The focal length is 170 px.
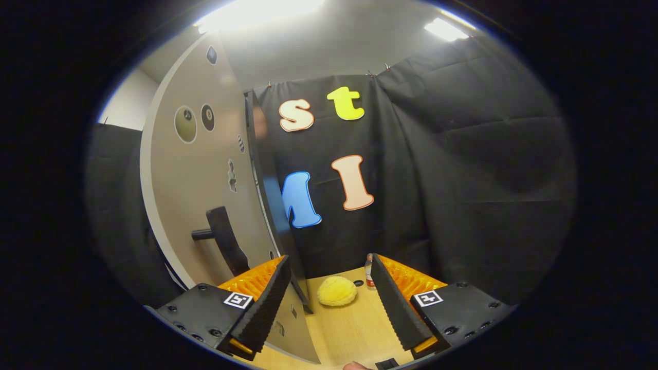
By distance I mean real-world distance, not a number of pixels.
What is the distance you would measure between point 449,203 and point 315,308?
802 millimetres

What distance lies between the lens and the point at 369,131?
82.6cm

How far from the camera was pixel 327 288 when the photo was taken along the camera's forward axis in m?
0.539

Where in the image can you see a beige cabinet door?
(190,205)

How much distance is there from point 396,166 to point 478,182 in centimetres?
42.8

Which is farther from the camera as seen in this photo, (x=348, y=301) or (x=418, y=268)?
(x=418, y=268)

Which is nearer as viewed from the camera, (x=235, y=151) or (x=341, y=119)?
(x=235, y=151)

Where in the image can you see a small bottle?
[368,270]

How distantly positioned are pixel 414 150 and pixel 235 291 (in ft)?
2.946

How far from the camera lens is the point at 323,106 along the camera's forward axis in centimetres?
81.3

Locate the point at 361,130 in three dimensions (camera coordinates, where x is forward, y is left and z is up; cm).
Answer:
(82.5, -14.6, 37.1)

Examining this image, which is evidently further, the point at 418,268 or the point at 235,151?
the point at 418,268

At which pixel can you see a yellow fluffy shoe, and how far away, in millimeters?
(336,291), 520 millimeters

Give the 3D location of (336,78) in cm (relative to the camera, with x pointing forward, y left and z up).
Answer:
(81.1, -1.9, 79.3)

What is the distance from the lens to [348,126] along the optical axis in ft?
2.700

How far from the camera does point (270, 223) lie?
0.406 m

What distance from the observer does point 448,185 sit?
26.36 inches

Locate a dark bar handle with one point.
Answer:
(222, 239)

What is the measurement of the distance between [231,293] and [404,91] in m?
1.065

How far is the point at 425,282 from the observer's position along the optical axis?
8.6 centimetres

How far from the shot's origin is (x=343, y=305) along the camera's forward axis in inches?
20.65
